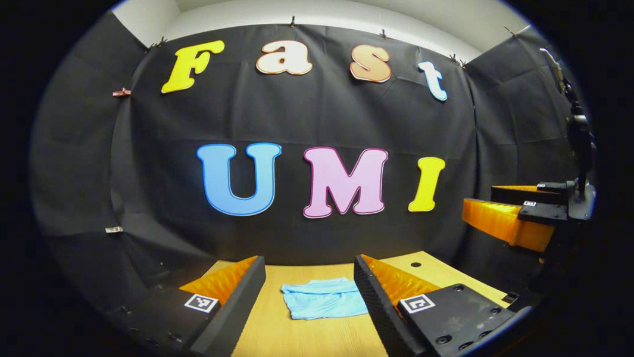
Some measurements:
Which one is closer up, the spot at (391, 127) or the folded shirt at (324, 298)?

folded shirt at (324, 298)

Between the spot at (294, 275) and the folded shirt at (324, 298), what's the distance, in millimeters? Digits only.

232

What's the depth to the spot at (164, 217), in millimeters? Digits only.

662

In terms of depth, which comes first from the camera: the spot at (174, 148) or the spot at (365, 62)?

spot at (174, 148)

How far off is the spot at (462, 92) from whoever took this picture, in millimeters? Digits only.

804

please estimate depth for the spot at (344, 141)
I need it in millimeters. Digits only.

740

